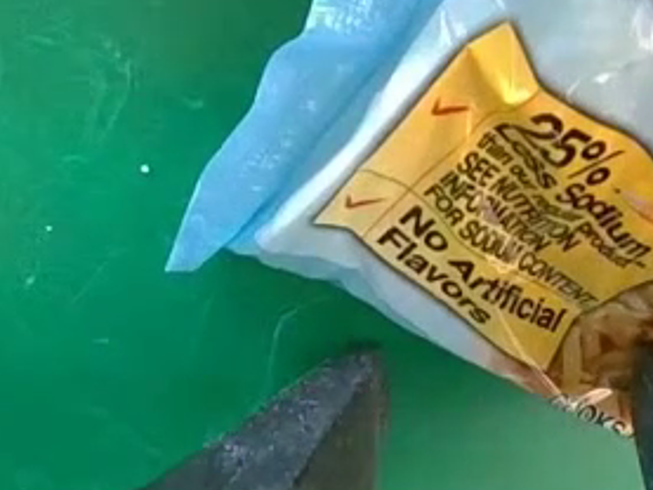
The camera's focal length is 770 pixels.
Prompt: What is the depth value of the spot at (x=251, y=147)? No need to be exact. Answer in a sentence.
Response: Seen from the camera, the spot at (x=251, y=147) lies at a depth of 75 millimeters.

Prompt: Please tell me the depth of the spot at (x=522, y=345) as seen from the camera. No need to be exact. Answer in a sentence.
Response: Relative to the camera, the spot at (x=522, y=345) sits at a depth of 84 millimeters.

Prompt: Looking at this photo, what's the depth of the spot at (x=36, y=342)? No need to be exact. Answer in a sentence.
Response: As far as I can tell, the spot at (x=36, y=342) is 93 millimeters from the camera.

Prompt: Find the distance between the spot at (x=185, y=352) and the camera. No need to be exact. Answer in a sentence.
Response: Looking through the camera, the spot at (x=185, y=352) is about 96 millimeters away.

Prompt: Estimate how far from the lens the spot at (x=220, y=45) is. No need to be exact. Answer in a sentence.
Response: The distance from the camera to the spot at (x=220, y=45) is 93 millimeters.

